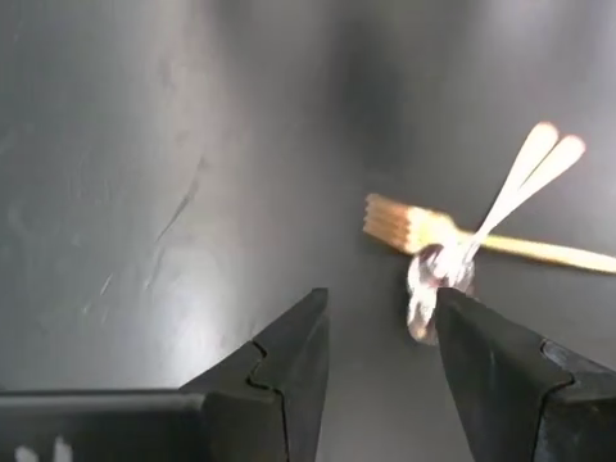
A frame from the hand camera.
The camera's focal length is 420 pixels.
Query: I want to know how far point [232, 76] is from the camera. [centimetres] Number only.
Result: 27.9
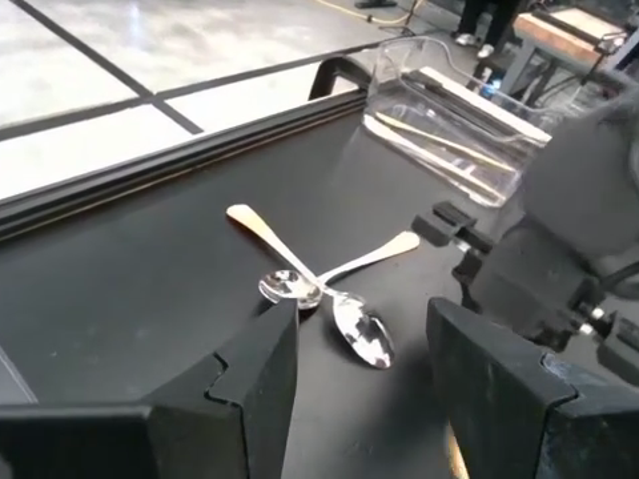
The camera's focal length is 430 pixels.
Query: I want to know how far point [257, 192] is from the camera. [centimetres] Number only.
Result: 44.1
